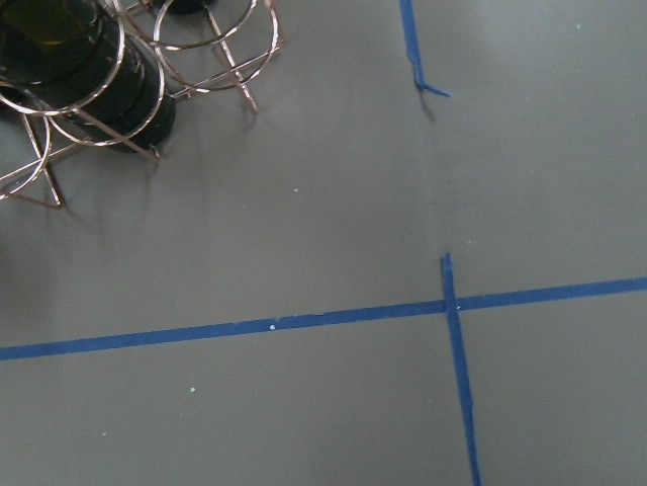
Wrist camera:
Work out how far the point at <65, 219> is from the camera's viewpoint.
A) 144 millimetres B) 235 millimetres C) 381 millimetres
C
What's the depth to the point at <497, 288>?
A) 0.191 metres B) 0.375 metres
B
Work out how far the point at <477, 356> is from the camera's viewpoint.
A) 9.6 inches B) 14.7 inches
B
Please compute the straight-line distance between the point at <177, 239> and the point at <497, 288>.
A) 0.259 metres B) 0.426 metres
A
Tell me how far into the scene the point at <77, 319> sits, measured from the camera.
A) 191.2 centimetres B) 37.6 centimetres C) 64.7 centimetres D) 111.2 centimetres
B
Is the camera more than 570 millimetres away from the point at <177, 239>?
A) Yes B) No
B
